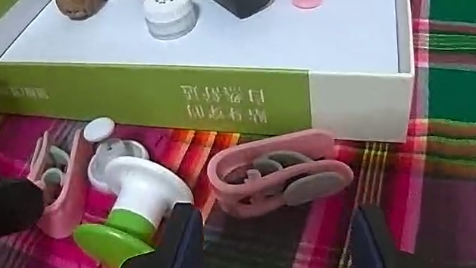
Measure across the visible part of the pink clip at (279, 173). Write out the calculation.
Real size ≈ 2.5 cm
Edges: (270, 138), (288, 205)
Size in the image = sqrt((288 - 270)^2 + (205 - 138)^2) = 69 px
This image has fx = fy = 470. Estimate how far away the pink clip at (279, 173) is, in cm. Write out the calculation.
Distance = focal length * real size / size in the image = 470 * 2.5 / 69 = 17.0 cm
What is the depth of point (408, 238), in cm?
15.2
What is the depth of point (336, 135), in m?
0.18
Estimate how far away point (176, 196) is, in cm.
15.5
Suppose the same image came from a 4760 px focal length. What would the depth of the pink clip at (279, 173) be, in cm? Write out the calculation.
Distance = focal length * real size / size in the image = 4760 * 2.5 / 69 = 172.5 cm
